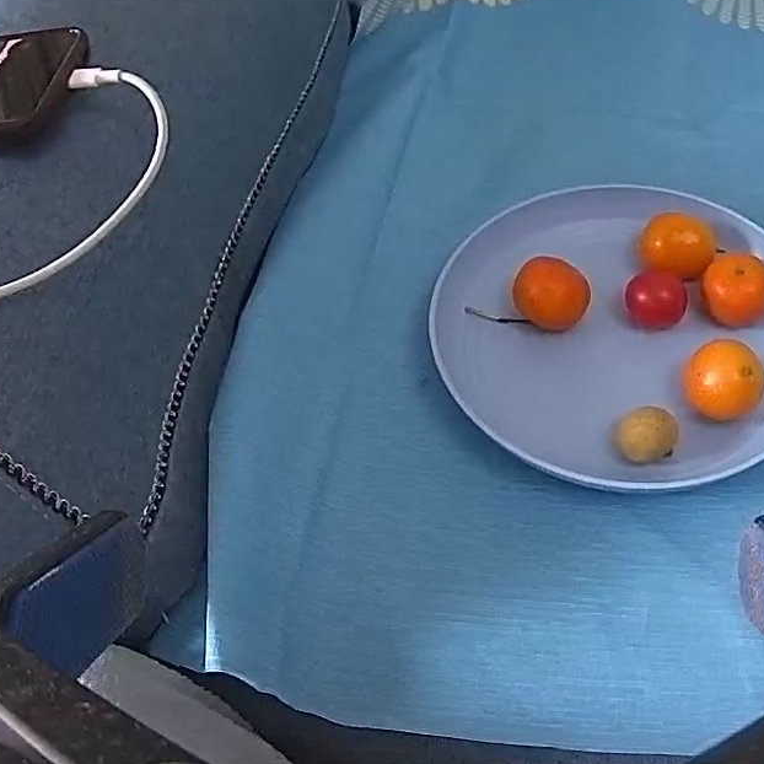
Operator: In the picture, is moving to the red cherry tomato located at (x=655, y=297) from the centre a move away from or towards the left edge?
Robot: Away from
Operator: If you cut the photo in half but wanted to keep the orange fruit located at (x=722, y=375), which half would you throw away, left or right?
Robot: Left
